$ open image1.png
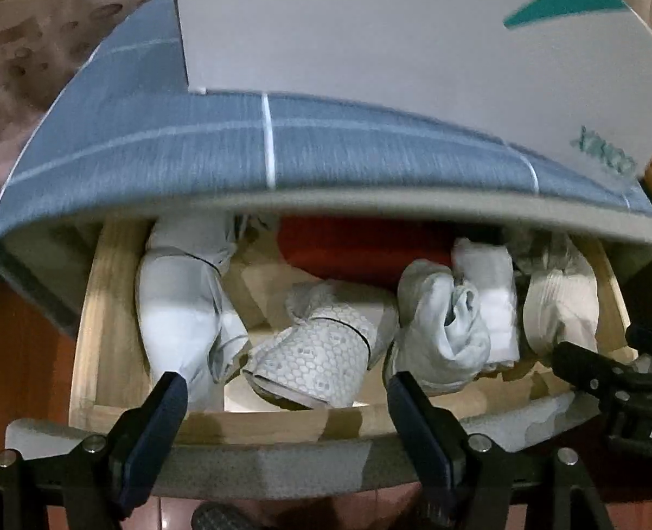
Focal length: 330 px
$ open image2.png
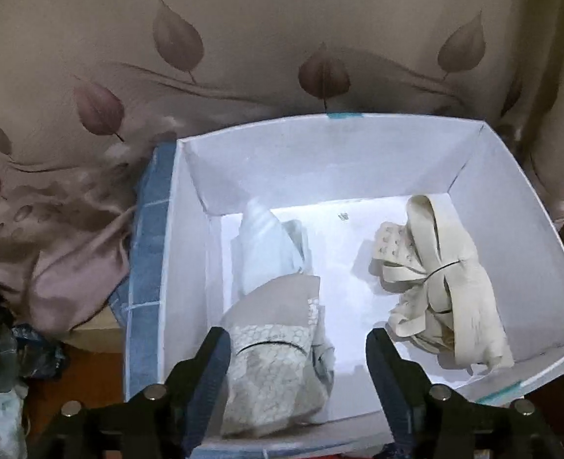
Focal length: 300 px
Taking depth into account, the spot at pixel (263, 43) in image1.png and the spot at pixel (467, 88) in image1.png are 9 cm apart.
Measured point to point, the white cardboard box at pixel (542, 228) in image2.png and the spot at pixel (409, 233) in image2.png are 12 cm apart.
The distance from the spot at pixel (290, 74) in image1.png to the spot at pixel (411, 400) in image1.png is 12 cm.
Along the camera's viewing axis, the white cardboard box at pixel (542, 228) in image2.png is 18 cm out.
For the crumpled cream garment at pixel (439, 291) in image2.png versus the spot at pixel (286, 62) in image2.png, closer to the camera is the crumpled cream garment at pixel (439, 291) in image2.png.
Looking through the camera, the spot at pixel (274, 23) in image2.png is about 23 cm away.
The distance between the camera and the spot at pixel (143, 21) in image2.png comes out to 21 cm.
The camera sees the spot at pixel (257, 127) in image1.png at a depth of 13 cm.
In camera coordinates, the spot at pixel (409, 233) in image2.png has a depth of 26 cm.
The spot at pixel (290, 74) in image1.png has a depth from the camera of 11 cm.
